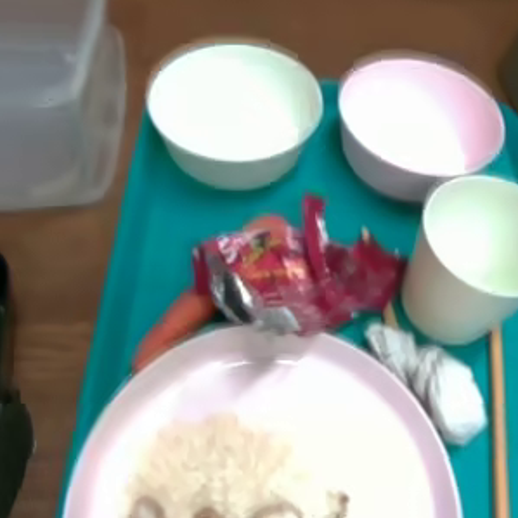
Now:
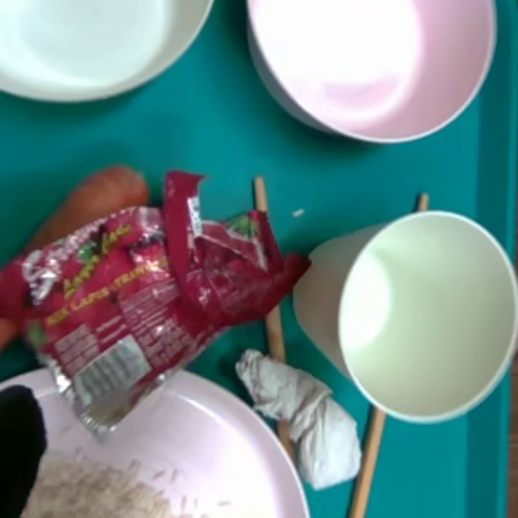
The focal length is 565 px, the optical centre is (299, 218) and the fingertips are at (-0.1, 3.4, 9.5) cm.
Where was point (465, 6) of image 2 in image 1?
[476, 106]
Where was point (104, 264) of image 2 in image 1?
[267, 256]
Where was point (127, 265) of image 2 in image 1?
[281, 264]
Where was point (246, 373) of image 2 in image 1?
[373, 338]
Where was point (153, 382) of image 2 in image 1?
[304, 334]
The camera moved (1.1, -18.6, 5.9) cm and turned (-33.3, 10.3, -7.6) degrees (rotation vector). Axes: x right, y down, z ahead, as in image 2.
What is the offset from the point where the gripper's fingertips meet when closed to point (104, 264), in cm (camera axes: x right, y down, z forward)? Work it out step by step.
Same point in image 1: (267, 256)
Lens distortion: small
With the camera's turn undone = (267, 256) rotated by (33.3, -10.3, 7.6) degrees = (167, -119)
Shift in y = -119 − 264 = -383 px
Pixels from centre = -119 − 218 = -337 px
Depth = (focal length × move down − pixels from centre × move ahead) / shift = (565 × (-18.6) − (-337) × 5.9) / (-383) = (-10509 − (-1988.3)) / (-383) = -8520.7 / (-383) = 22.2 cm
Right of the camera = (x − centre x) × depth / focal length = (104 − 299) × 22.2 / 565 = -7.7 cm
Down from the camera = (y − centre y) × depth / focal length = (264 − 218) × 22.2 / 565 = 1.8 cm
Offset = (right, down, depth) − fingertips = (-7.7, 1.8, 22.2) − (-0.1, 3.4, 9.5) = (-7.6, -1.6, 12.7) cm
Would the fingertips close on that exact spot? no
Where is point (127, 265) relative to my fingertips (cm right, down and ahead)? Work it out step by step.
Same point in image 1: (281, 264)
Lens distortion: small
With the camera's turn undone = (281, 264) rotated by (33.3, -10.3, 7.6) degrees = (183, -105)
Shift in y = -105 − 265 = -370 px
Pixels from centre = -105 − 218 = -323 px
Depth = (focal length × move down − pixels from centre × move ahead) / shift = (565 × (-18.6) − (-323) × 5.9) / (-370) = (-10509 − (-1905.7)) / (-370) = -8603.3 / (-370) = 23.3 cm
Right of the camera = (x − centre x) × depth / focal length = (127 − 299) × 23.3 / 565 = -7.1 cm
Down from the camera = (y − centre y) × depth / focal length = (265 − 218) × 23.3 / 565 = 1.9 cm
Offset = (right, down, depth) − fingertips = (-7.1, 1.9, 23.3) − (-0.1, 3.4, 9.5) = (-7.0, -1.5, 13.8) cm
Would the fingertips close on that exact spot? no
